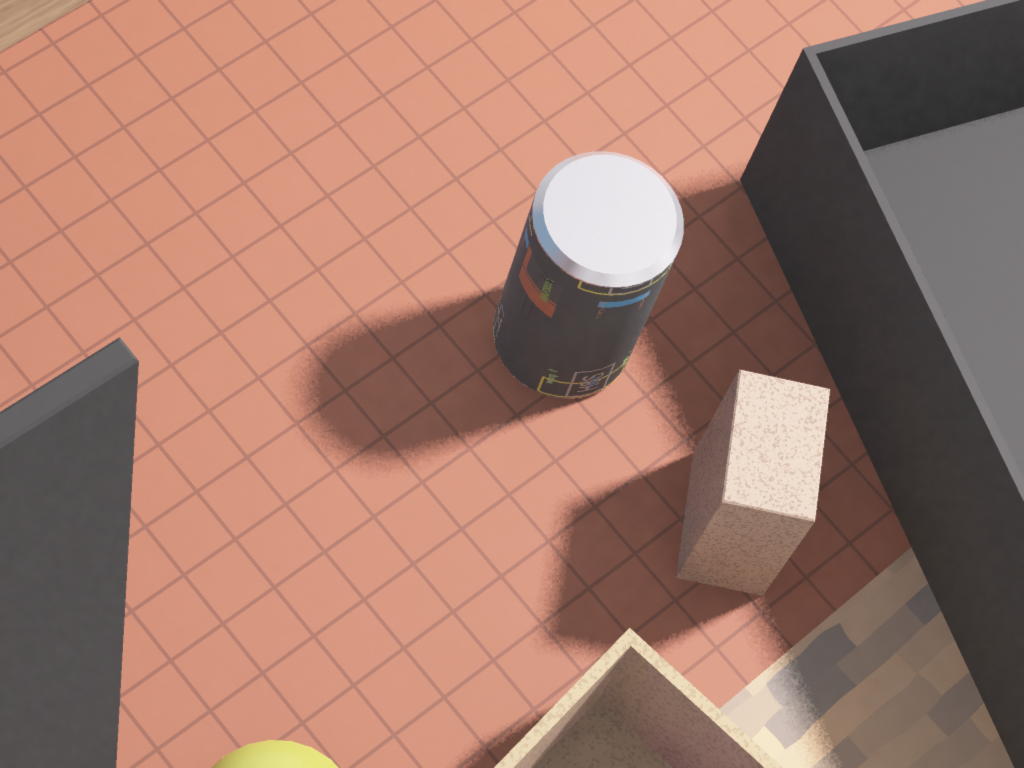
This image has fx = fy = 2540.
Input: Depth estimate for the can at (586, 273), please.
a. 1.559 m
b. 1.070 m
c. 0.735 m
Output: b
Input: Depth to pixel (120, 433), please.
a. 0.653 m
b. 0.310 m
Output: a
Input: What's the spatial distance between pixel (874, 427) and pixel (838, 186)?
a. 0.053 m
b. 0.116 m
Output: b
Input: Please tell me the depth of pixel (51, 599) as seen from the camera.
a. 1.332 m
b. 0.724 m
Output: b
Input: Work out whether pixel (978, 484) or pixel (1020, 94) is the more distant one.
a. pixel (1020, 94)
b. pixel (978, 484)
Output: a
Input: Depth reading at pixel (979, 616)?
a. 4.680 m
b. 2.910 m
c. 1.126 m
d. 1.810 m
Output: c
